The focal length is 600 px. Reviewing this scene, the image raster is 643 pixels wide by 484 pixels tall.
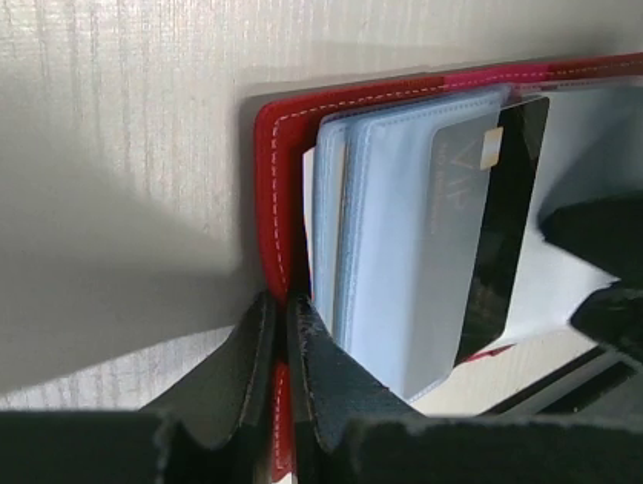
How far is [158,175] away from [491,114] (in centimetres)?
8.6

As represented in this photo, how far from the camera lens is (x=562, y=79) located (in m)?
0.186

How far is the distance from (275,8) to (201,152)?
0.107 feet

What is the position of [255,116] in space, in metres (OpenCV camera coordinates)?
(-0.014, -0.026, 0.127)

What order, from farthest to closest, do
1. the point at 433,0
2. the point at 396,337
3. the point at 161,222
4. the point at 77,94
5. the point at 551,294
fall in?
1. the point at 551,294
2. the point at 396,337
3. the point at 433,0
4. the point at 161,222
5. the point at 77,94

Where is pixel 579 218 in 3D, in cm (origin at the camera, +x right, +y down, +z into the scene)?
(7.9, -0.7, 19.0)

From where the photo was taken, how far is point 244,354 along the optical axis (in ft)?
0.335

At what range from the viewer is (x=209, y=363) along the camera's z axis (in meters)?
0.097

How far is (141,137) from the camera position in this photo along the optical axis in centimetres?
11.4

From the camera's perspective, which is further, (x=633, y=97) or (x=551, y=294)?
(x=551, y=294)

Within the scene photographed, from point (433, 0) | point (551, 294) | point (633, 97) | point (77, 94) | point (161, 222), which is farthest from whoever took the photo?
point (551, 294)

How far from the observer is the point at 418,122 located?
13.8 cm

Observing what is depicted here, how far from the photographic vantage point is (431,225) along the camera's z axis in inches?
6.17

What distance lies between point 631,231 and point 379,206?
0.094 metres

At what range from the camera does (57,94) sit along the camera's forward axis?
0.332 feet

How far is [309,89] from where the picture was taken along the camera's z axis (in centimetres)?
13.3

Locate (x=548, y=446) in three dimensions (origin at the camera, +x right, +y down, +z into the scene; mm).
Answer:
(12, 11, 33)

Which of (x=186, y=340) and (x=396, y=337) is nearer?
(x=186, y=340)

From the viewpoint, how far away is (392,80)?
14.6 cm

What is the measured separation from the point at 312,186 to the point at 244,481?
3.06 inches

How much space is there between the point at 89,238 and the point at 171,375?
0.139ft

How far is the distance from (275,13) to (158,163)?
38mm

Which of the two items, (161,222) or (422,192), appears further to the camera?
(422,192)
